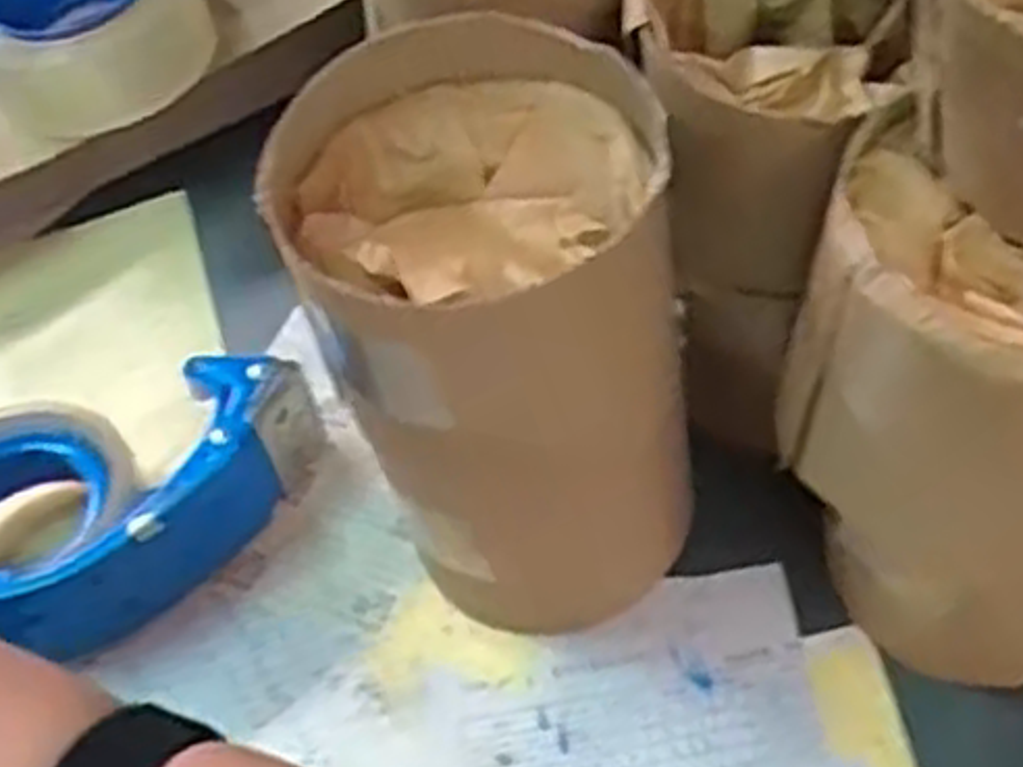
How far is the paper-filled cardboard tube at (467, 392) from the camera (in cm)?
49.4
